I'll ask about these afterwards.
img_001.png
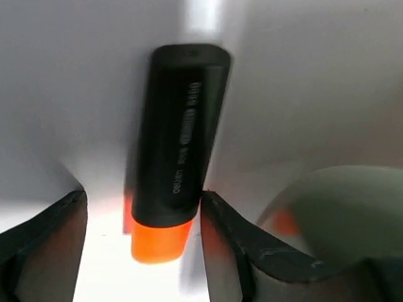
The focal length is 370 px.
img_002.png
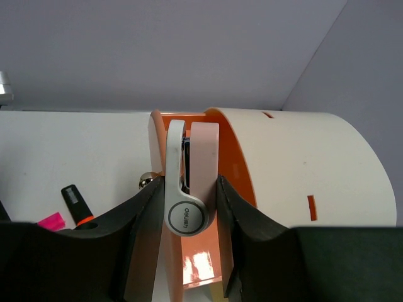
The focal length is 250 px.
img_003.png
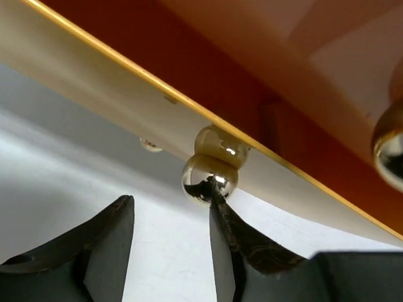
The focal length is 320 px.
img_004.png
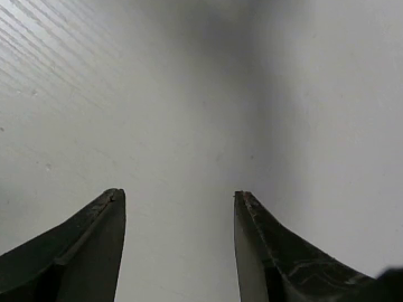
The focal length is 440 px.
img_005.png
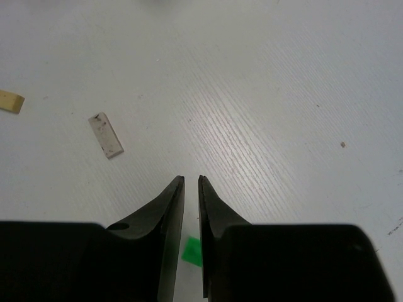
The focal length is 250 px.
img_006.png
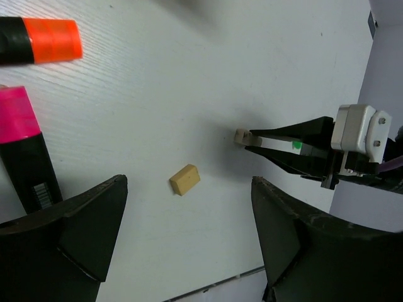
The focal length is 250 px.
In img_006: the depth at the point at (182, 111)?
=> about 272 mm
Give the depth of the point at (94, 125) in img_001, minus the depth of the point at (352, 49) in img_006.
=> -519 mm
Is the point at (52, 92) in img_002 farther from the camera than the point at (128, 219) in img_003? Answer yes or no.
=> yes
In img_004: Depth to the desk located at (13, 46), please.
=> about 218 mm
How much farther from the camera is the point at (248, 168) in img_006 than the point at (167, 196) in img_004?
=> 73 mm
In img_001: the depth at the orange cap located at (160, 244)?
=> about 153 mm
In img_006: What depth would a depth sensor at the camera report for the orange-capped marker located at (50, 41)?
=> about 162 mm
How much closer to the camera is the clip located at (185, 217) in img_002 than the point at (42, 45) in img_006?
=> 26 mm
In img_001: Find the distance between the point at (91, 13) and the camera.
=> about 92 mm
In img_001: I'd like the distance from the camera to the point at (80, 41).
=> about 96 mm
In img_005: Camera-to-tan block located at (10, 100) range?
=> about 304 mm
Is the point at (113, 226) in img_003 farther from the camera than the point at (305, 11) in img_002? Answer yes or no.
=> no
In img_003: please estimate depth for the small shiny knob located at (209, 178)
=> about 134 mm
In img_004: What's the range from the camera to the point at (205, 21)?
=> about 306 mm
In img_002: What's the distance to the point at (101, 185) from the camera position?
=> about 446 mm
